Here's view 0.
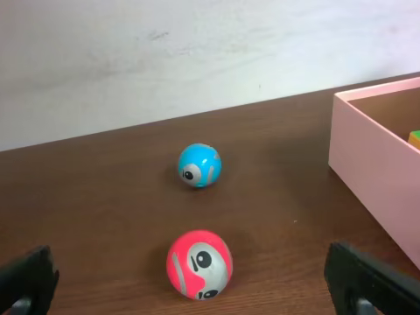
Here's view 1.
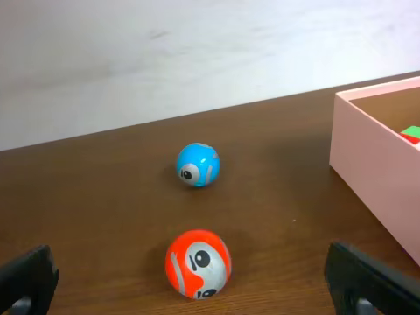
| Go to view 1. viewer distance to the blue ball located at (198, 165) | 36.5cm. |
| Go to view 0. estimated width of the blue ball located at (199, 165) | 5.8cm. |
